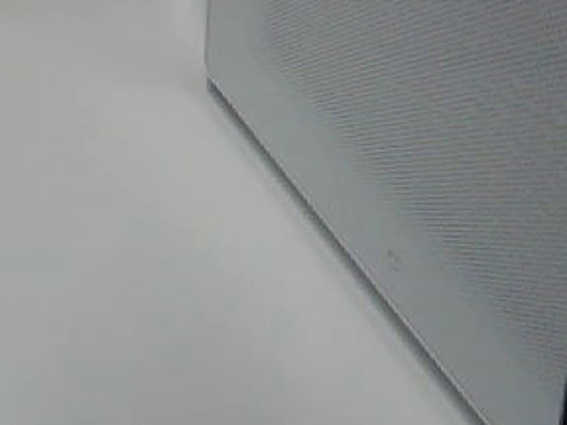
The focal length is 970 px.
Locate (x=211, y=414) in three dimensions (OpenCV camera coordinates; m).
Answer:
(-0.029, 0.081, 0.393)

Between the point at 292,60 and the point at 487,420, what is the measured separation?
0.173m

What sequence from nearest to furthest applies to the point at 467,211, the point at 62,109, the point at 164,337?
the point at 467,211, the point at 164,337, the point at 62,109

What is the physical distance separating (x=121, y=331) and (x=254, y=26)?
0.156 metres

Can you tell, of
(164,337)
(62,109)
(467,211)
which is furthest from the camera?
(62,109)

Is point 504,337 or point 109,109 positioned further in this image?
point 109,109

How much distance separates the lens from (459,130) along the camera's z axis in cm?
34.5

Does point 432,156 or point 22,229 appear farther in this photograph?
point 22,229

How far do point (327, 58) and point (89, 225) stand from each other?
5.46 inches

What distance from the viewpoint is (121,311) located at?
1.384 feet

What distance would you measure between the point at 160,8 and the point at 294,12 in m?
0.166

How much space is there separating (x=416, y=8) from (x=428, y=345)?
14.8cm

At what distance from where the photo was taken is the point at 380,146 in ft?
1.291

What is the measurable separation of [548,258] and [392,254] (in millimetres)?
102

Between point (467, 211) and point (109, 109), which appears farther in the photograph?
point (109, 109)

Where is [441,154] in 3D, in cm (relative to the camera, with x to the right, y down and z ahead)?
(5.7, -2.1, 35.9)

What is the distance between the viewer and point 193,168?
0.483 meters

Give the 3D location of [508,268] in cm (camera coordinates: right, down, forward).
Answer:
(7.7, 1.9, 34.7)

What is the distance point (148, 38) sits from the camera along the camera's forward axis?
0.548 m

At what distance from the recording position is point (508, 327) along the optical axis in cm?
36.0

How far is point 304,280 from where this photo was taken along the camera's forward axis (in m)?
0.440

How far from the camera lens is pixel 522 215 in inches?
13.00

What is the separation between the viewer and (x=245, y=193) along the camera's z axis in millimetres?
473
